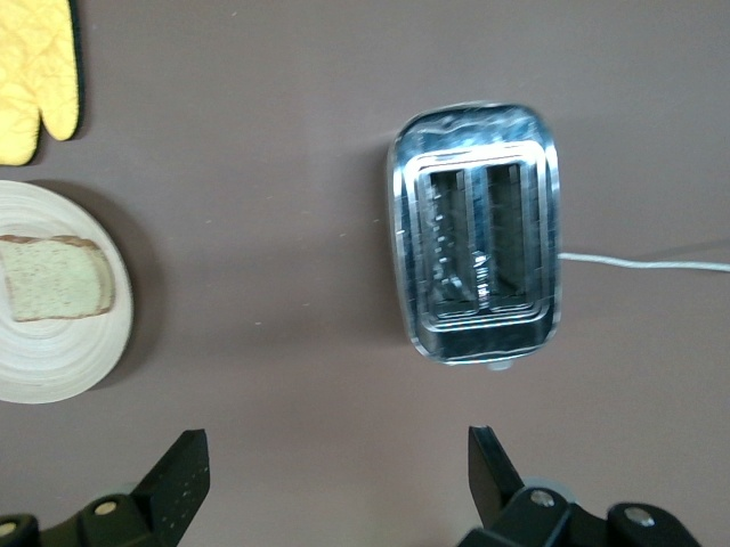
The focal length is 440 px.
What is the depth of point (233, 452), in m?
0.661
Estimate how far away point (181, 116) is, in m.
0.568
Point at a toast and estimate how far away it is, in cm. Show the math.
Location: (56, 278)
Endpoints: (57, 237), (57, 319)
Size in the image = 319 − 237 = 82 px
Physical size ≈ 11.2 cm
Distance = focal length × physical size / size in the image = 440 × 11.2 / 82 = 60.1 cm
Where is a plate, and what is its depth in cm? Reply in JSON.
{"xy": [58, 360], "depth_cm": 61.3}
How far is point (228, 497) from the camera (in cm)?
67.6
